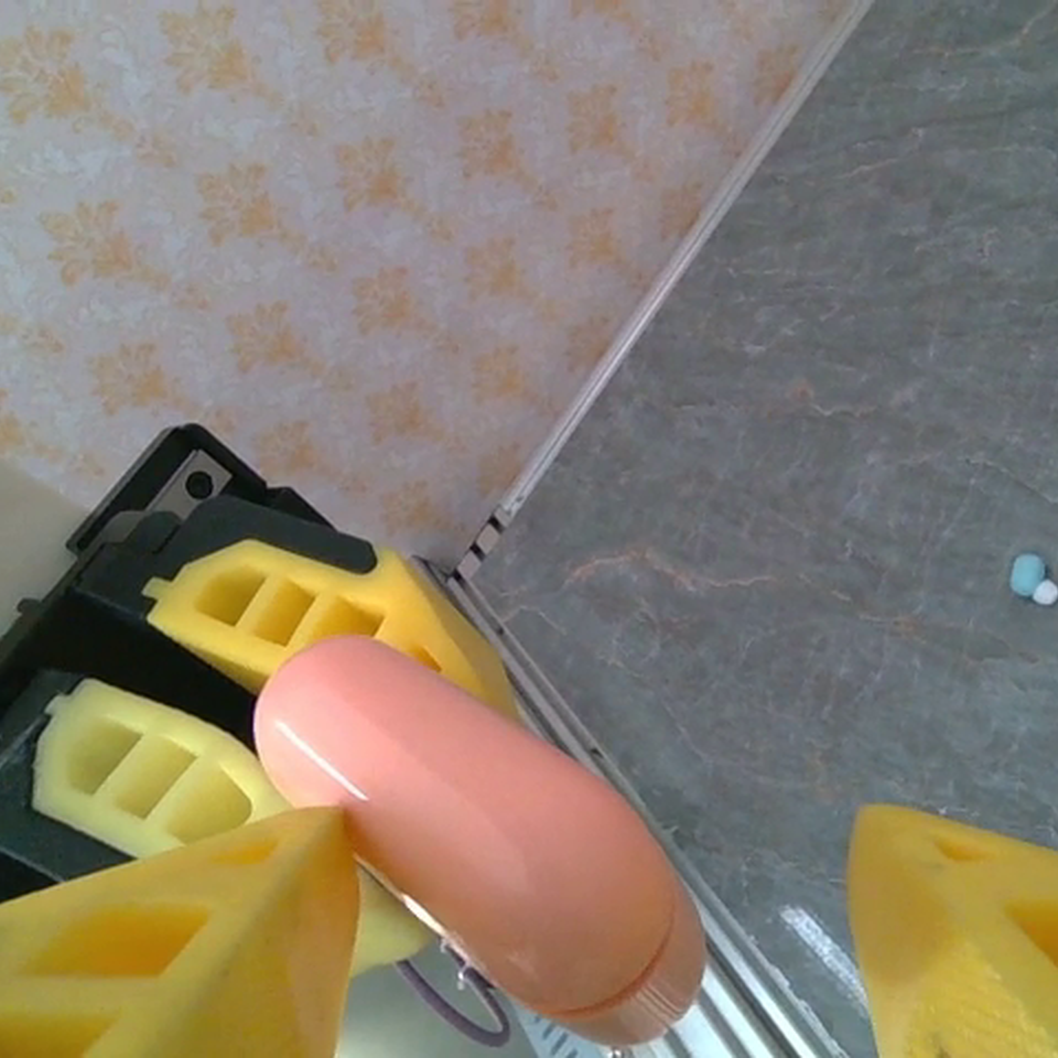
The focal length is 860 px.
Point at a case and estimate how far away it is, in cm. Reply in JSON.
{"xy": [474, 827], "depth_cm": 8.7}
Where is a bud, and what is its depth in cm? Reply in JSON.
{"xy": [1028, 578], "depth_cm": 42.7}
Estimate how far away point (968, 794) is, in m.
0.419
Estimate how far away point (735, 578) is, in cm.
55.5
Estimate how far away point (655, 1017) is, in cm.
9.2
